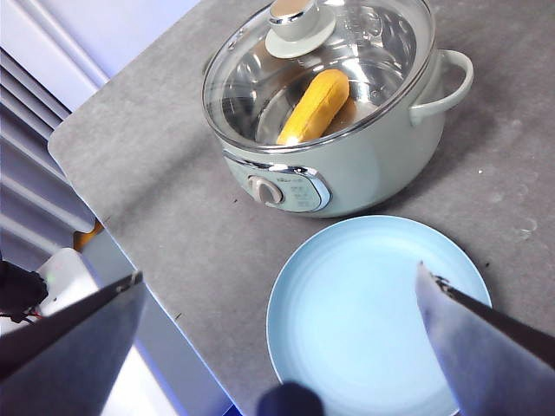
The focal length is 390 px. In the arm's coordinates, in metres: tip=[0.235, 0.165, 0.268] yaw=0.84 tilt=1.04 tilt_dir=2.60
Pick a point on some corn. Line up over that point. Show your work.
Corn: pixel (314, 106)
Going straight down, the gripper lands at: (374, 412)
Gap right in the image ~ -0.016 m
Gap up in the image ~ 0.286 m
Image right, in the arm's axes = (cos(yaw), sin(yaw)) = (cos(0.84), sin(0.84)) = (0.667, 0.745)
Image up, in the arm's axes = (-sin(yaw), cos(yaw)) = (-0.745, 0.667)
Move = gap right * image right + gap up * image up = -0.016 * (0.667, 0.745) + 0.286 * (-0.745, 0.667) = (-0.224, 0.179) m
New position = tip + move = (0.235, 0.165) + (-0.224, 0.179) = (0.011, 0.344) m
Distance to move = sqrt((-0.224)**2 + 0.179**2) = 0.287 m
Lined up before moving (within 0.02 m)? 0.287 >= 0.02, so no
